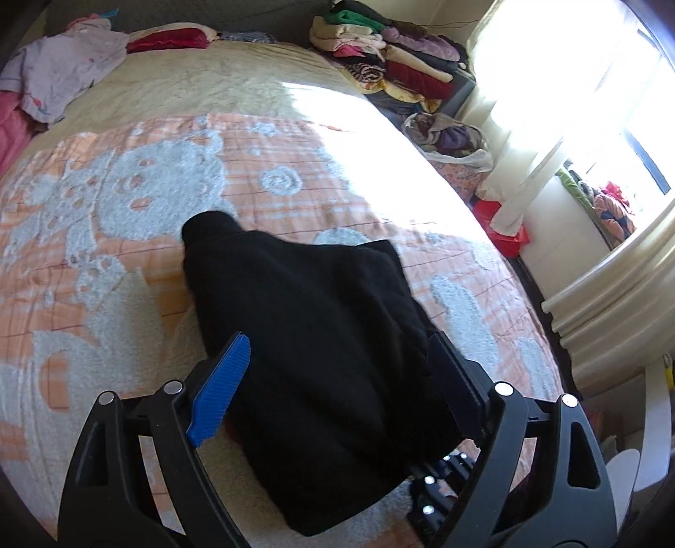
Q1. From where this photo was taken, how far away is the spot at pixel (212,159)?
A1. It's roughly 328 millimetres from the lens.

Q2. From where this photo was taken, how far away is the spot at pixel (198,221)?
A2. It's roughly 208 millimetres from the lens.

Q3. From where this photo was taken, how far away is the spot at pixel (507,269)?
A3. It's roughly 443 millimetres from the lens.

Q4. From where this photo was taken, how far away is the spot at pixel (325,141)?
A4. It's roughly 471 millimetres from the lens.

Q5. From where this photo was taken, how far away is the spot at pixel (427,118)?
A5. It's roughly 1308 millimetres from the lens.

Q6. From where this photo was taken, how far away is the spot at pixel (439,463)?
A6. It's roughly 148 millimetres from the lens.

